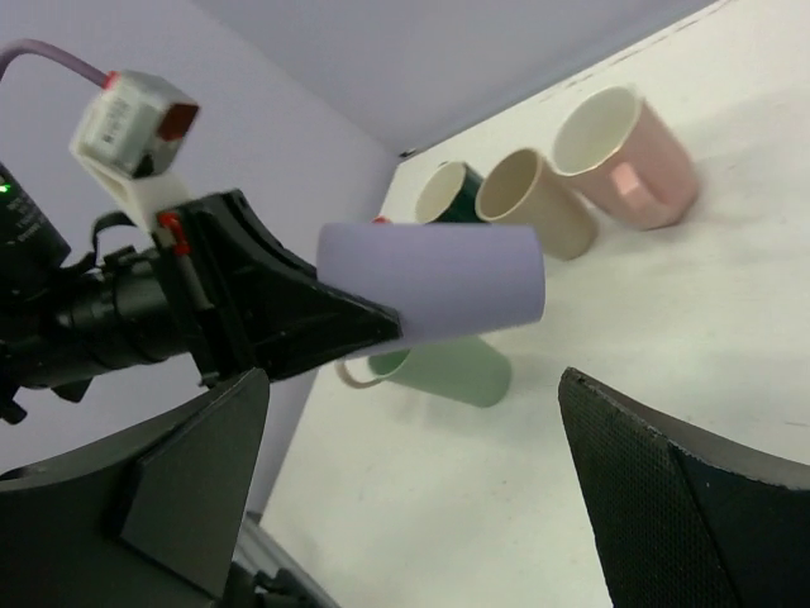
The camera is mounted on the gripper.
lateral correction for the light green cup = right
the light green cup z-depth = 45.9 centimeters
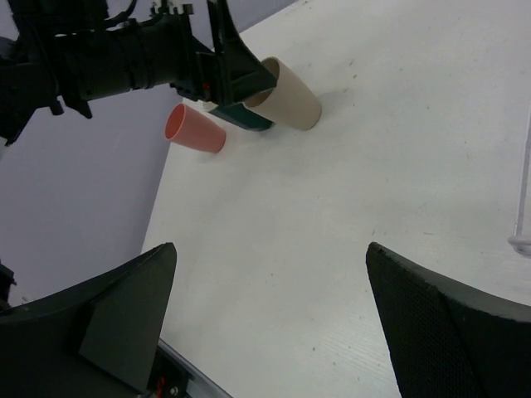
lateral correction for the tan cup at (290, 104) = right
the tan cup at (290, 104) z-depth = 44.6 centimeters
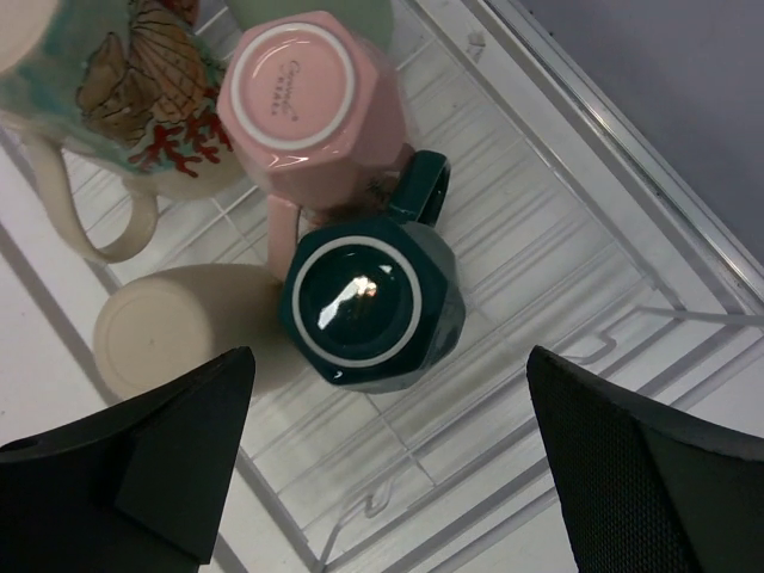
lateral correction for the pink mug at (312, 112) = left
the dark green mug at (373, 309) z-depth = 16.5 centimeters
